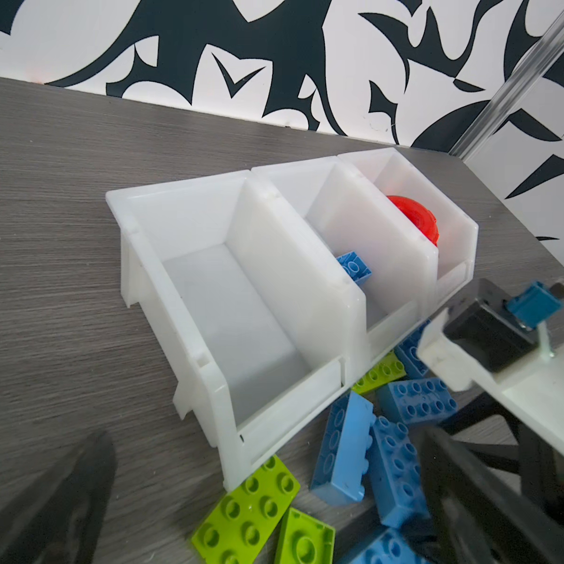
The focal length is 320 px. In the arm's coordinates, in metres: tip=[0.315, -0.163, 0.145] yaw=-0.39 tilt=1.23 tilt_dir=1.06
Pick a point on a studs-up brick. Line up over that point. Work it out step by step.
Studs-up brick: at (231, 535)
Where the gripper would land: (188, 517)
Gap right in the image ~ 0.022 m
Gap up in the image ~ -0.009 m
Image right, in the arm's axes = (cos(yaw), sin(yaw)) = (cos(-0.39), sin(-0.39)) = (0.925, -0.380)
Image up, in the arm's axes = (-sin(yaw), cos(yaw)) = (0.380, 0.925)
Move = gap right * image right + gap up * image up = 0.022 * (0.925, -0.380) + (-0.009) * (0.380, 0.925) = (0.017, -0.017) m
Target = tip + move = (0.315, -0.163) + (0.017, -0.017) = (0.332, -0.180) m
Distance to move = sqrt(0.017**2 + (-0.017)**2) = 0.024 m
Lined up to begin with (within 0.02 m)? 0.024 >= 0.02, so no
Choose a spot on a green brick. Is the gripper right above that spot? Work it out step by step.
Green brick: at (306, 537)
Where the gripper would land: (188, 517)
Gap right in the image ~ 0.071 m
Gap up in the image ~ -0.009 m
Image right, in the arm's axes = (cos(yaw), sin(yaw)) = (cos(-0.39), sin(-0.39)) = (0.925, -0.380)
Image up, in the arm's axes = (-sin(yaw), cos(yaw)) = (0.380, 0.925)
Move = gap right * image right + gap up * image up = 0.071 * (0.925, -0.380) + (-0.009) * (0.380, 0.925) = (0.062, -0.035) m
Target = tip + move = (0.315, -0.163) + (0.062, -0.035) = (0.377, -0.198) m
Distance to move = sqrt(0.062**2 + (-0.035)**2) = 0.071 m
Lined up (within 0.02 m)? 0.071 >= 0.02, so no
